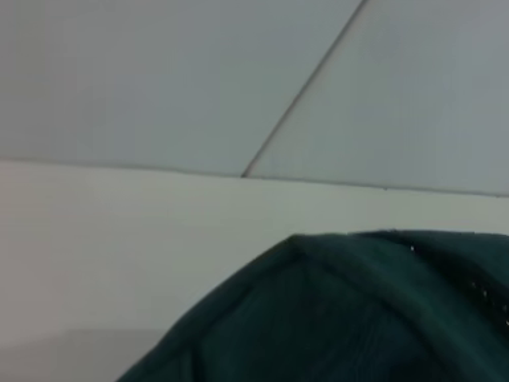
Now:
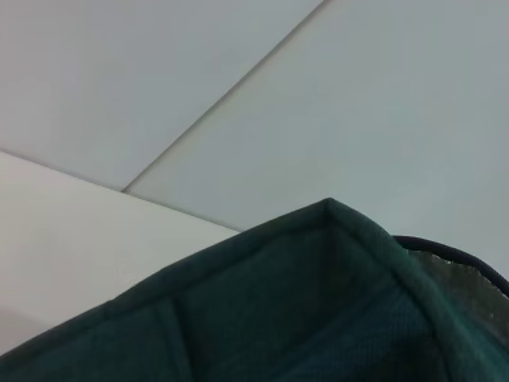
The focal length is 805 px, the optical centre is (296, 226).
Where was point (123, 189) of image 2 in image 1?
[243, 173]
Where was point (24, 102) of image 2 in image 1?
[133, 121]
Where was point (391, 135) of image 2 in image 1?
[499, 62]
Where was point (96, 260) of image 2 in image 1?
[228, 250]
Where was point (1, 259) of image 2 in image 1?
[143, 270]
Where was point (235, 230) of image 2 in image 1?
[359, 185]
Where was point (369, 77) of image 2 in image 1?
[460, 13]
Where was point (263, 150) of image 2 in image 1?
[367, 108]
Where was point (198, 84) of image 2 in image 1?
[287, 64]
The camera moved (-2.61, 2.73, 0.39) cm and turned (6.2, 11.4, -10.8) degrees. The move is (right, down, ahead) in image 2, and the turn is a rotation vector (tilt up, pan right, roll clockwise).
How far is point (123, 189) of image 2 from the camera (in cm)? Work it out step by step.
In image 1: (243, 173)
Lens distortion: small
With the camera's turn undone = (243, 173) rotated by (-6.2, -11.4, 10.8) degrees = (82, 235)
Disparity in y = 235 - 189 = 46 px
Pixels from centre = 235 - 226 = 9 px
Depth = (focal length · move down - pixels from centre · move ahead) / disparity = (805 · 2.73 - 9 · 0.39) / 46 = (2197.65 - 3.51) / 46 = 2194.14 / 46 = 47.7 cm
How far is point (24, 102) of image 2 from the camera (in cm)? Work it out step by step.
In image 1: (133, 121)
Lens distortion: small
With the camera's turn undone = (133, 121) rotated by (-6.2, -11.4, 10.8) degrees = (-23, 159)
Disparity in y = 159 - 102 = 57 px
Pixels from centre = 159 - 226 = -67 px
Depth = (focal length · move down - pixels from centre · move ahead) / disparity = (805 · 2.73 - (-67) · 0.39) / 57 = (2197.65 - (-26.13)) / 57 = 2223.78 / 57 = 39.0 cm
